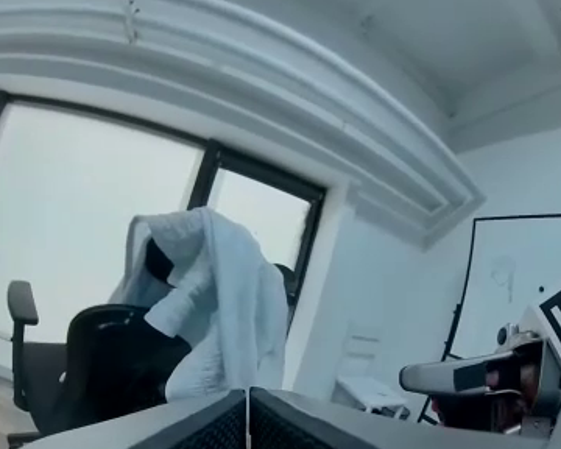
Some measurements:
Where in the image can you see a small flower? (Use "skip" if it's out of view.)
skip
